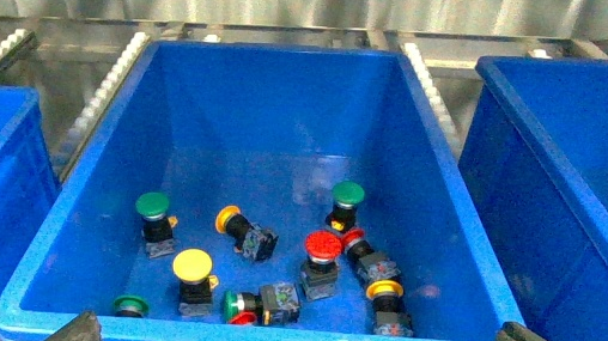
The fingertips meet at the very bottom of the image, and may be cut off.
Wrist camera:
the yellow button at <192, 267> horizontal offset from tool tip: 2.6 in left
left/right shift for the red button at <322, 248>: 2.8 in right
forward distance from the fingertips along the gripper's pointing direction to the yellow button at <192, 267>: 12.6 in
